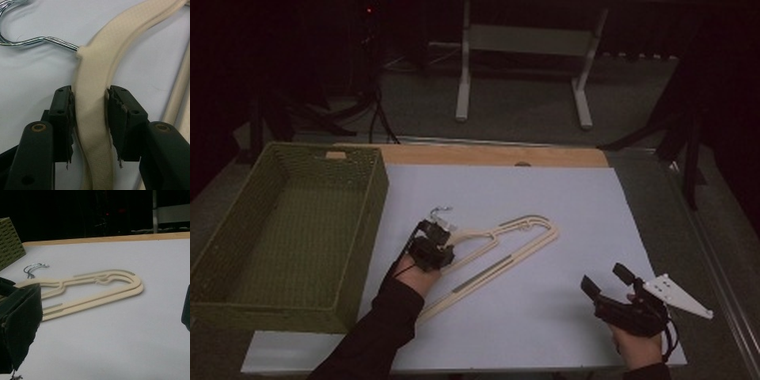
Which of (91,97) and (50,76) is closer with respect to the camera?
(91,97)

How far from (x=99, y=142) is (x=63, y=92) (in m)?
0.032

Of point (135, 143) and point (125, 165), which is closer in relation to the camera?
point (135, 143)

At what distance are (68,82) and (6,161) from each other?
7.1cm

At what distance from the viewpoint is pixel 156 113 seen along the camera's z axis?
11.4 cm

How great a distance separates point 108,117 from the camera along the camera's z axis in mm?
92

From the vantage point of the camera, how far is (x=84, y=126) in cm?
9.0

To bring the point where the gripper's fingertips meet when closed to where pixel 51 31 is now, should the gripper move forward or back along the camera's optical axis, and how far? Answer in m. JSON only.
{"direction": "forward", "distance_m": 0.019}

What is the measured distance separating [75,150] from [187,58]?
0.324ft

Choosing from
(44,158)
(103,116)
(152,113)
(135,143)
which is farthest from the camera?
(152,113)

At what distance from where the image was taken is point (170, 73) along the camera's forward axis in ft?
0.404

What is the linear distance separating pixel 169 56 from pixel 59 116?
9.5 centimetres

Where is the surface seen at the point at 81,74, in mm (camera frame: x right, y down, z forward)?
(-8, -11, 98)

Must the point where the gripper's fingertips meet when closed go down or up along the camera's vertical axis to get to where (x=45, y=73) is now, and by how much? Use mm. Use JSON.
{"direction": "up", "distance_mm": 23}

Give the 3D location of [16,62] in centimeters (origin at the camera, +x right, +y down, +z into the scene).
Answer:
(-5.9, -2.5, 12.4)

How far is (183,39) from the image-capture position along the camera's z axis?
0.433 feet

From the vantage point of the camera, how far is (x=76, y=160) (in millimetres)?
103

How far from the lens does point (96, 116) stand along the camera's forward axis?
0.304ft

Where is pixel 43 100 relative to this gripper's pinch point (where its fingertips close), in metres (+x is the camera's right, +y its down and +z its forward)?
(-0.031, -0.004, 0.001)

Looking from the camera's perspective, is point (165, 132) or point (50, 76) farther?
point (50, 76)

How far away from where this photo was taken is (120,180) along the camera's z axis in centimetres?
9.6

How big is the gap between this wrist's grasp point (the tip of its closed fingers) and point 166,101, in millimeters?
50

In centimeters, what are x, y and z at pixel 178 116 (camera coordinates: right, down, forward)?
(5.2, 1.3, 11.4)

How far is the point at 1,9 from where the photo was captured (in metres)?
0.139

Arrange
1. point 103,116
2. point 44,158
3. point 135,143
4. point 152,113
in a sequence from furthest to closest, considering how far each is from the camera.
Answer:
1. point 152,113
2. point 103,116
3. point 135,143
4. point 44,158

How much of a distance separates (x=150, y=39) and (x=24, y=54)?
9.5 cm

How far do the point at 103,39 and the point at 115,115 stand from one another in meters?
0.049
